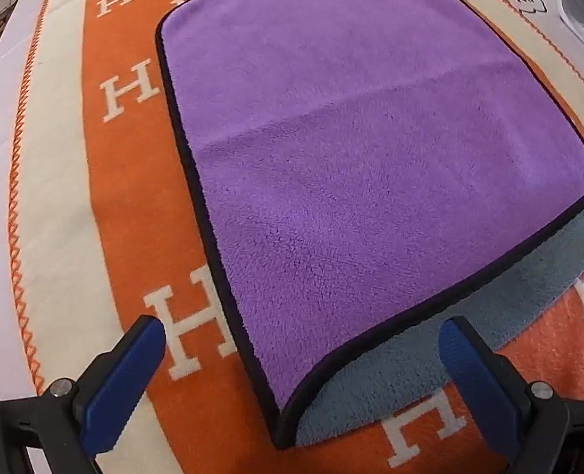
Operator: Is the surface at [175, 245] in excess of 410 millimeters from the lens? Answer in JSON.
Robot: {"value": false}
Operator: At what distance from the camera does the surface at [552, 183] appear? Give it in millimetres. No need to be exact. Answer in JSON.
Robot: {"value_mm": 167}
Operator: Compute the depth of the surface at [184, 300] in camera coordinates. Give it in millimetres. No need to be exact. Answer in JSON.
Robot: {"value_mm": 155}
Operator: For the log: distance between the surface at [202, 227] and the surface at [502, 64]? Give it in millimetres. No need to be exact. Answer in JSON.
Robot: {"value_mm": 261}
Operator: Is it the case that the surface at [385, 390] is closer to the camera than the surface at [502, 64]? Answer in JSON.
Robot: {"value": true}
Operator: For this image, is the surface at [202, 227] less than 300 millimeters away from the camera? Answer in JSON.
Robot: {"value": true}
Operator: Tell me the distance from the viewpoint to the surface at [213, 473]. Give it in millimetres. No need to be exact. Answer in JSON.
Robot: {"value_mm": 127}
